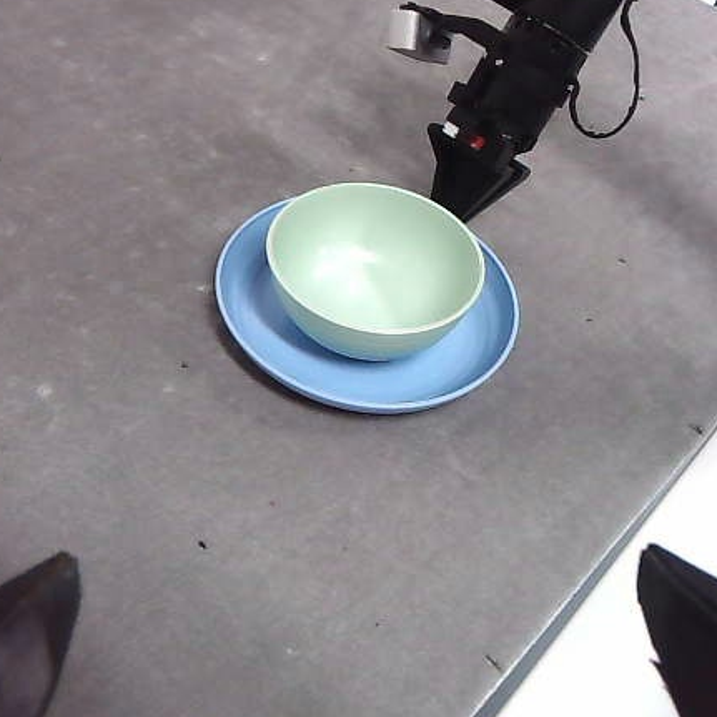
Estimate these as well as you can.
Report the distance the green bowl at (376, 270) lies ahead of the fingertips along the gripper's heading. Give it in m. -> Around 0.415 metres forward.
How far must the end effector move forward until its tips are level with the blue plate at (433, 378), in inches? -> Still 13.6 inches.
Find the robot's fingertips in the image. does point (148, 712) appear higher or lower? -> Point (148, 712) is lower in the image.
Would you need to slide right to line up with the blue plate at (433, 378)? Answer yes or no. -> Yes.
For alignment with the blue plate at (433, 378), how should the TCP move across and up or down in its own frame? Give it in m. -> Move the gripper 0.044 metres right and 0.090 metres down.
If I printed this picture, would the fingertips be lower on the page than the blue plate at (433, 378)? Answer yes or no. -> Yes.
